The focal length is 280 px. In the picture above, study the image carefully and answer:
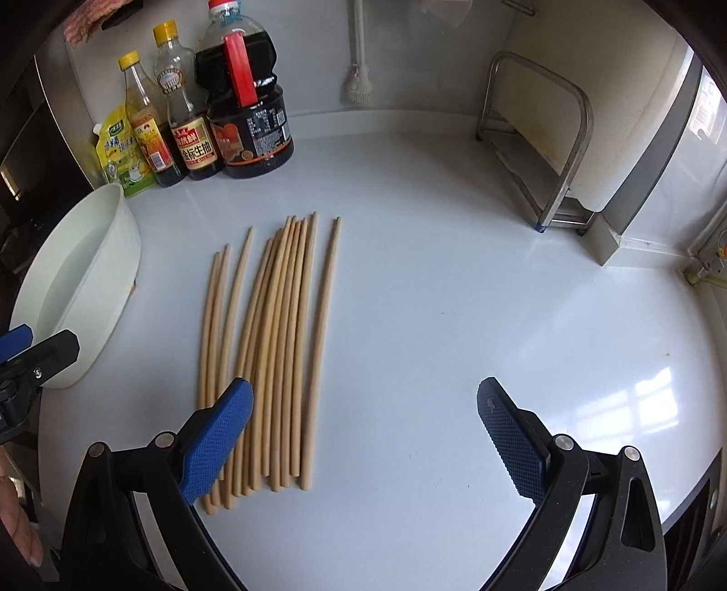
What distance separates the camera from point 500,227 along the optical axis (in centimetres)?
26.6

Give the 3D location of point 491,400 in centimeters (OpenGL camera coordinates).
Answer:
(4.7, -3.4, -9.4)

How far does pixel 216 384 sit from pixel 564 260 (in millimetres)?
356

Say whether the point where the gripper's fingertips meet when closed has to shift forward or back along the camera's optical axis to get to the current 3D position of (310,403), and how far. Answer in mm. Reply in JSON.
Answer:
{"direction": "forward", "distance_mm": 53}

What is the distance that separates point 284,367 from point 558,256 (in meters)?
0.29

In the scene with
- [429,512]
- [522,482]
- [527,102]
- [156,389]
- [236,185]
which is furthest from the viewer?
[236,185]

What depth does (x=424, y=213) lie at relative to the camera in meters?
0.27

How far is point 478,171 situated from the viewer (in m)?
0.32

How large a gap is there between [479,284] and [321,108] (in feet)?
1.12

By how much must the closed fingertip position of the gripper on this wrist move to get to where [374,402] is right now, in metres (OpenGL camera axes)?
(0.005, -0.027, -0.057)

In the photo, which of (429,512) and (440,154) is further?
(440,154)

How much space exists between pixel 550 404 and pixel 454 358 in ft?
0.30

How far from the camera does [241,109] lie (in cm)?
23.4

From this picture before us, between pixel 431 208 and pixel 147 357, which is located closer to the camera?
pixel 147 357

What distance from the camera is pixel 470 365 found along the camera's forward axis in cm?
19.7

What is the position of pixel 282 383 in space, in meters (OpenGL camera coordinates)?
(-0.059, -0.052, -0.189)

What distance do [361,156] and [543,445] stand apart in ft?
1.21

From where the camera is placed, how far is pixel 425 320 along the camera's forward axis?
0.708 feet

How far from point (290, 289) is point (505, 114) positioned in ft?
1.17

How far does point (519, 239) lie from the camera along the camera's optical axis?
258 mm

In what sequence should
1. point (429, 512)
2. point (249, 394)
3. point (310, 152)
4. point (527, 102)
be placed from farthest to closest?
1. point (310, 152)
2. point (527, 102)
3. point (429, 512)
4. point (249, 394)

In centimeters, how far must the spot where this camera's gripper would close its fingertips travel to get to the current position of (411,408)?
7.0

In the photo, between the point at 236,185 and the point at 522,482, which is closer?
the point at 522,482

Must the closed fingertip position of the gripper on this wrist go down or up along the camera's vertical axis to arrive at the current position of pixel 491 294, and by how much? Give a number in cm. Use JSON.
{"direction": "up", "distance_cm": 5.0}

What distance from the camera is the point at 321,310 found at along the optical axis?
21.7cm

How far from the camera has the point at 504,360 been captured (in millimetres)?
197

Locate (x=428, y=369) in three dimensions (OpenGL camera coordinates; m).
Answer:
(0.046, -0.043, -0.197)
